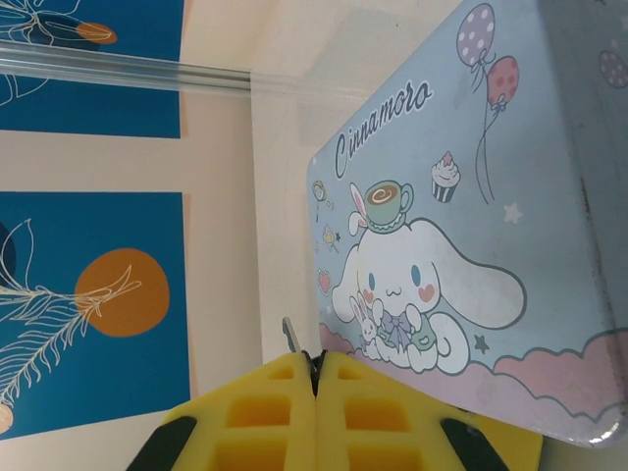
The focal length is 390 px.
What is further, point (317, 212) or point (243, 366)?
point (243, 366)

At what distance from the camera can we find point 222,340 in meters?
0.76

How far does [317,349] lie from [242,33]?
1.760 feet

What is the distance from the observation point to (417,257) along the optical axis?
0.15 m

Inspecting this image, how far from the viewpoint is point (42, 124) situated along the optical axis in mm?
679

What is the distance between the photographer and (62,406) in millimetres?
656

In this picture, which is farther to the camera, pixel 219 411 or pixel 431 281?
pixel 431 281

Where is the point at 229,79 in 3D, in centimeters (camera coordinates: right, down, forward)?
(-16.8, -31.6, 78.7)

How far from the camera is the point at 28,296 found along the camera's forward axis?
652 millimetres

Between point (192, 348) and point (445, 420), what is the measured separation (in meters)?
0.75

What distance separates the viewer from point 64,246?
26.63 inches

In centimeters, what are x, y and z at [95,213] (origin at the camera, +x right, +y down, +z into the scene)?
(-39.4, -3.8, 69.9)

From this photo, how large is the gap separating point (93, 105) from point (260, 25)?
1.141ft

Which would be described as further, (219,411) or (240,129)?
(240,129)

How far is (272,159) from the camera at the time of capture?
2.008 ft

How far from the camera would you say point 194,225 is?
29.92 inches

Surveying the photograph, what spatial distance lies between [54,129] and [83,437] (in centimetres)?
54.8
